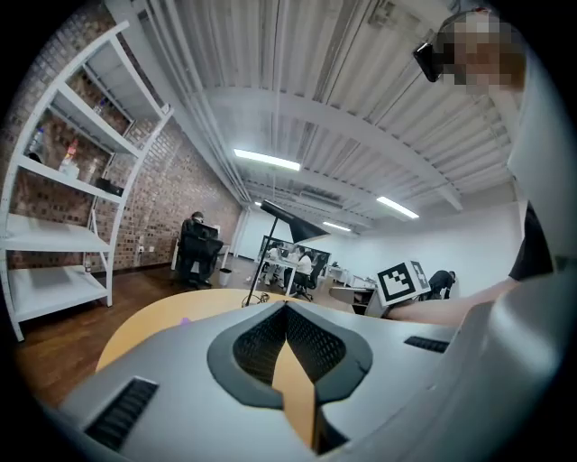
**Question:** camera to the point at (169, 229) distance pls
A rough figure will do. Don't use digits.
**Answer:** Two hundred ten centimetres.

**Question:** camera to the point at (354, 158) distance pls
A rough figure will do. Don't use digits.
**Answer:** Two hundred thirty-four centimetres.

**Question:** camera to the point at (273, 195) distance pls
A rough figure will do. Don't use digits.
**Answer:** Four hundred seventy-eight centimetres.

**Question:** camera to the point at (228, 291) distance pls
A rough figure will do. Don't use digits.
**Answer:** Sixty-six centimetres.

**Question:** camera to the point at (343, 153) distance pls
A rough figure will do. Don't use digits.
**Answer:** Two hundred thirty-three centimetres.

